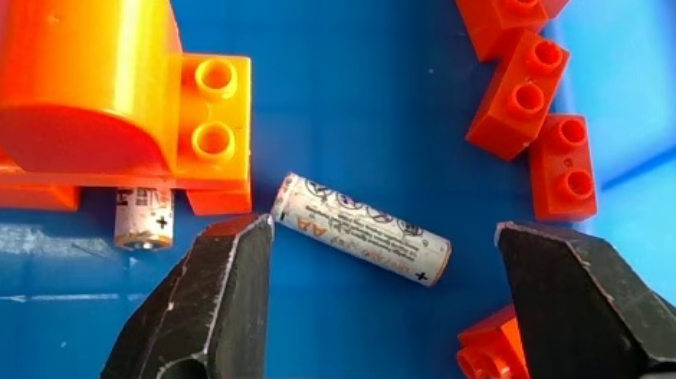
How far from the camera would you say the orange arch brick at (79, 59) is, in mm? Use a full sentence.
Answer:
The orange arch brick at (79, 59) sits 96 millimetres from the camera.
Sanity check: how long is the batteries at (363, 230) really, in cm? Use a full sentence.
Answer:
The longest side of the batteries at (363, 230) is approximately 4.7 centimetres.
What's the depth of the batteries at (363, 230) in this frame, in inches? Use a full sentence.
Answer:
The batteries at (363, 230) lies at roughly 5.8 inches from the camera.
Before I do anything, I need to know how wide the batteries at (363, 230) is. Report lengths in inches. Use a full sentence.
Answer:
Side to side, the width of the batteries at (363, 230) is about 0.5 inches.
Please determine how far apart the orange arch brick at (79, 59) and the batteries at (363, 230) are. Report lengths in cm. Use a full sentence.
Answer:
Measured in 3D, the distance from the orange arch brick at (79, 59) to the batteries at (363, 230) is 7.8 centimetres.
